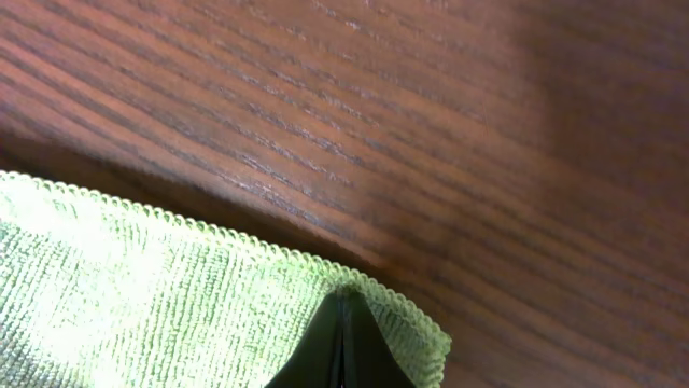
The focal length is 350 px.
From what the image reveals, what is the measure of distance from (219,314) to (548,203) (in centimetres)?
9.7

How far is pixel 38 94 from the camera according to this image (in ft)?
0.335

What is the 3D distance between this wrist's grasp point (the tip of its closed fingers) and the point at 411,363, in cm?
2.3

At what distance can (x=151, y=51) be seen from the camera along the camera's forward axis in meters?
0.100

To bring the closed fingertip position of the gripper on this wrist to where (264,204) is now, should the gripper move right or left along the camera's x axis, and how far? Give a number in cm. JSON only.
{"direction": "left", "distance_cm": 2.2}

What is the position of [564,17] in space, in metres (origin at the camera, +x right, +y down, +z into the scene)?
(0.062, -0.048, 0.095)

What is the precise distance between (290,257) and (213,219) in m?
0.025

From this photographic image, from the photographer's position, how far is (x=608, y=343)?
96 millimetres

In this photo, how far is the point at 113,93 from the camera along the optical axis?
0.331ft

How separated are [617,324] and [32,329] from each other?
16.8 centimetres

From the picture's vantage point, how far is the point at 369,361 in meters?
0.060

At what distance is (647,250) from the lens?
0.313 ft

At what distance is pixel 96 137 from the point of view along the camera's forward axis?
0.333ft

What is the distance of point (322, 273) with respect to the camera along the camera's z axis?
0.311ft

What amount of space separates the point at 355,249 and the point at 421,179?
2.7cm

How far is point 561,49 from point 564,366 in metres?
0.089

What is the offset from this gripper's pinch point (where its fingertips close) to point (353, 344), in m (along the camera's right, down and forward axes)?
(0.003, -0.006, -0.029)

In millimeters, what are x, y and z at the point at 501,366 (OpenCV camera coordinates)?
(45, 49, 98)

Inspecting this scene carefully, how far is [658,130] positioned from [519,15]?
49 mm

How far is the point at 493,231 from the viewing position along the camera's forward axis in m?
0.097

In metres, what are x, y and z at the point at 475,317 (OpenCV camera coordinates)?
(0.038, 0.035, 0.098)
